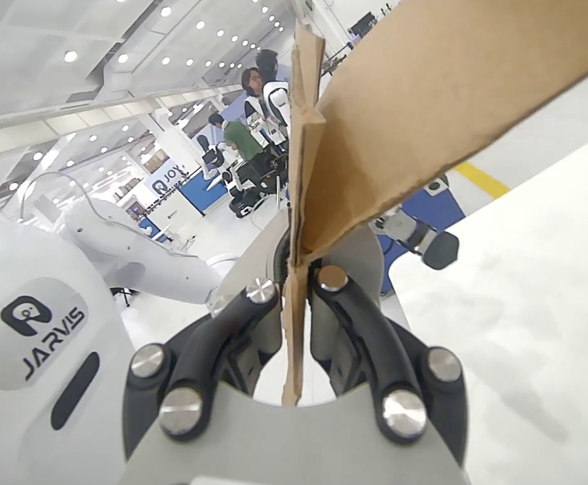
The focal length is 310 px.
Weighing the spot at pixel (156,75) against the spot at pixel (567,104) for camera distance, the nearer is the spot at pixel (567,104).
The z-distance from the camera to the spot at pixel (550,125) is 74.9 inches.
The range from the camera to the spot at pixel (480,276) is 23.7 inches.
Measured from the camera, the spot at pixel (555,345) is 17.3 inches away.
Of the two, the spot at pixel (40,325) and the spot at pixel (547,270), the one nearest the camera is the spot at pixel (40,325).
